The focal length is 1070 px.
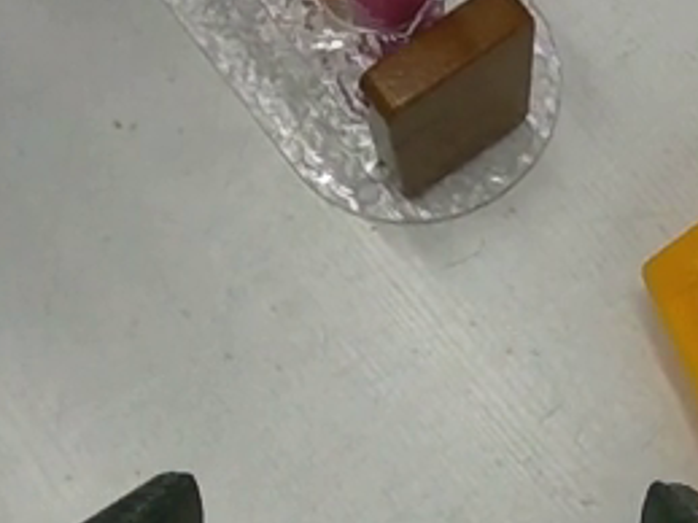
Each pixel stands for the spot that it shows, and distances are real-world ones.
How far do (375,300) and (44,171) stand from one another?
0.480 ft

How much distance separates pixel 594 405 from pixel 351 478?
3.72 inches

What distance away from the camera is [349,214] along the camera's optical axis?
0.423 meters

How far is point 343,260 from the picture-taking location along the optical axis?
0.418 metres

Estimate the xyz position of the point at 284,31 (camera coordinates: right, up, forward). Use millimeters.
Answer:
(-25, 93, 446)

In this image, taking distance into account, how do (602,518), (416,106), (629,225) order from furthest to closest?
1. (629,225)
2. (602,518)
3. (416,106)

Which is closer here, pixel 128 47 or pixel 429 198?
pixel 429 198

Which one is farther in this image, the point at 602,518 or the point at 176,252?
the point at 176,252

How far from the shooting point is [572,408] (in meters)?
0.388

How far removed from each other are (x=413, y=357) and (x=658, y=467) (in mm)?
100

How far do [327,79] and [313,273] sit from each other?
0.080m

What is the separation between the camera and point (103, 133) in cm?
44.7

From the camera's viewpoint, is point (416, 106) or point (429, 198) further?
point (429, 198)

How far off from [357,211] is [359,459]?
3.82 inches

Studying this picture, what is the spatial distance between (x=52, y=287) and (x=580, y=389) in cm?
21.0

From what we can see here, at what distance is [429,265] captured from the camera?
41.2 centimetres

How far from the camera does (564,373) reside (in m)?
0.393

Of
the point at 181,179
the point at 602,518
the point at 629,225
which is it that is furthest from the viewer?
the point at 181,179

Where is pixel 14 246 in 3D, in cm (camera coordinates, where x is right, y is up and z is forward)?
(-13.2, 0.5, 43.7)

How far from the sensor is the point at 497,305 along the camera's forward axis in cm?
40.4

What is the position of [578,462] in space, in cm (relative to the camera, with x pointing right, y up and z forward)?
(8.5, -7.4, 38.2)

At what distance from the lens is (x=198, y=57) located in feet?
1.482

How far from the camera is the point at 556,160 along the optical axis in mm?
419
